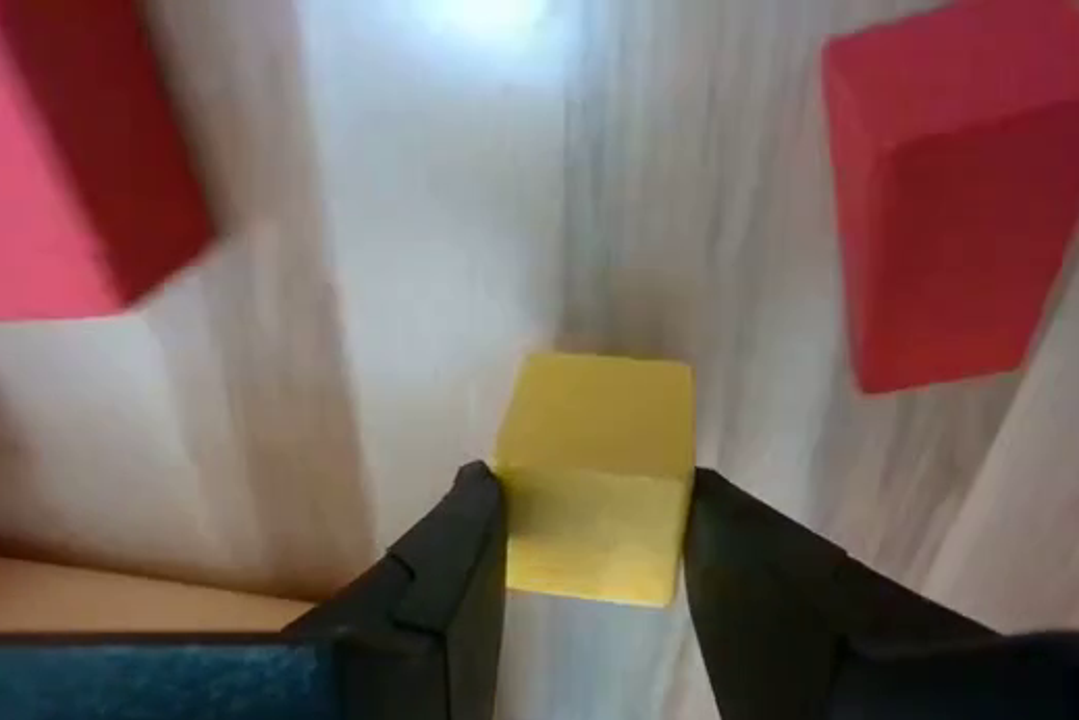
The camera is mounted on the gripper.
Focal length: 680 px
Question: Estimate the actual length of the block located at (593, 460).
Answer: Roughly 41 millimeters

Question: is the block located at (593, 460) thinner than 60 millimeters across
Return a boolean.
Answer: True

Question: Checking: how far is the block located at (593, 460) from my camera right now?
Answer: Roughly 98 millimeters

